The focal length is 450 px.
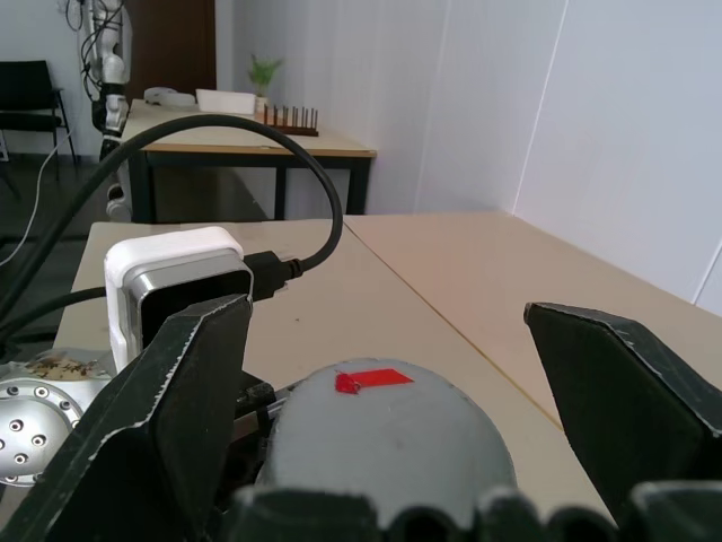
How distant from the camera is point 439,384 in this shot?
101mm

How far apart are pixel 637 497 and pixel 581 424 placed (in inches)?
1.37

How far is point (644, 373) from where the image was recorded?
67mm

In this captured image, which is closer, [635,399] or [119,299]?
[635,399]

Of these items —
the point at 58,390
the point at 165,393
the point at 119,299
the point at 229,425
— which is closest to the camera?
the point at 165,393

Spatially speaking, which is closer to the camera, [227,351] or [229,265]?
[227,351]

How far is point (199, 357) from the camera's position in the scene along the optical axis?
0.233 ft

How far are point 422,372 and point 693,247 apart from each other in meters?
0.689

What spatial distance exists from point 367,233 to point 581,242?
376mm

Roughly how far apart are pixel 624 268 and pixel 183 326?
78.3 cm

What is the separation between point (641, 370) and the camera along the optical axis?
0.221 feet

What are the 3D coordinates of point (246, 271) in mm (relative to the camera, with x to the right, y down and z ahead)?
(-39, 1, 158)

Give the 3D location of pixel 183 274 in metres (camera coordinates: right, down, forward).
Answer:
(-0.058, 0.002, 0.148)

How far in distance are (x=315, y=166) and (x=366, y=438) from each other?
16.5 centimetres

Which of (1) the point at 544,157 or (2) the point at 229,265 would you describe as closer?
(2) the point at 229,265

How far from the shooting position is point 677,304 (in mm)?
625

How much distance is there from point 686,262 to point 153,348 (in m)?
0.749

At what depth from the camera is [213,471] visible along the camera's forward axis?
7.5 centimetres

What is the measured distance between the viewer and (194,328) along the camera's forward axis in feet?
0.243

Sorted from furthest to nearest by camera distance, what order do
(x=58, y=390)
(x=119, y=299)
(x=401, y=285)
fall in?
1. (x=401, y=285)
2. (x=58, y=390)
3. (x=119, y=299)

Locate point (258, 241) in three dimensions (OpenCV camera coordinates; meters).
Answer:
(-0.147, -0.041, 0.673)

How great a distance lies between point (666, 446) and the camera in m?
0.063

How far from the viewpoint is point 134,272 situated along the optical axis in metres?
0.146
